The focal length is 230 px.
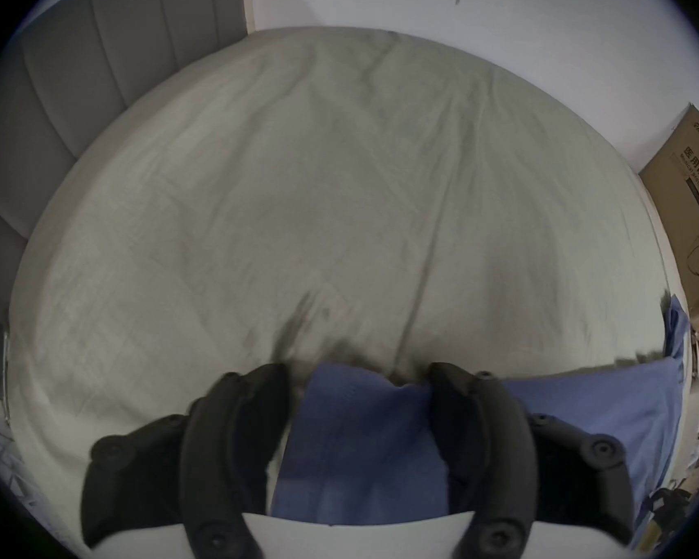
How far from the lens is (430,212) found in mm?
130

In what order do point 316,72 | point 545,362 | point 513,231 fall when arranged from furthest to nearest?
1. point 316,72
2. point 513,231
3. point 545,362

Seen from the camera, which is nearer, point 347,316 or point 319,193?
point 347,316

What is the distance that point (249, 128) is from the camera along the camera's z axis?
155 millimetres

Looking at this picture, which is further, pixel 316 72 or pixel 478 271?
pixel 316 72

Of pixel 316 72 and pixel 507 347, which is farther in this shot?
pixel 316 72

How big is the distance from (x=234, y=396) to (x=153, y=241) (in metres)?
0.116

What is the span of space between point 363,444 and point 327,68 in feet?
1.196

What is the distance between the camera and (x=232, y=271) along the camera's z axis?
0.110 metres

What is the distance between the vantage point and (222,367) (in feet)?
0.305

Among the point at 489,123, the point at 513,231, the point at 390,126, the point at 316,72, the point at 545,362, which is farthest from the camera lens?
the point at 316,72

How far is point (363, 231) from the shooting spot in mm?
122

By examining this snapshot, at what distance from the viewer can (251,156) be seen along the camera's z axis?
0.465ft

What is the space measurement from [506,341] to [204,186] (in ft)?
0.685

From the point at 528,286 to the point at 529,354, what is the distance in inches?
1.65

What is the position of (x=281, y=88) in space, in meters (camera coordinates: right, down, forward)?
(-0.075, -0.202, 0.186)

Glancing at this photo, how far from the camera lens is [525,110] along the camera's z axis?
22.9 centimetres

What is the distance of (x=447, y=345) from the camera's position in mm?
102

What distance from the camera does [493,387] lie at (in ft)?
0.231

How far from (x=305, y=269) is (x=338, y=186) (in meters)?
0.057

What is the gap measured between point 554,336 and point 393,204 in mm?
131

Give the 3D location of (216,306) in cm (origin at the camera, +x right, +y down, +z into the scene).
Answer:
(-6.5, 1.4, 10.3)

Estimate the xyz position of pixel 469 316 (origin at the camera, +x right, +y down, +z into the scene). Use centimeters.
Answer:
(6.1, 2.0, 10.7)
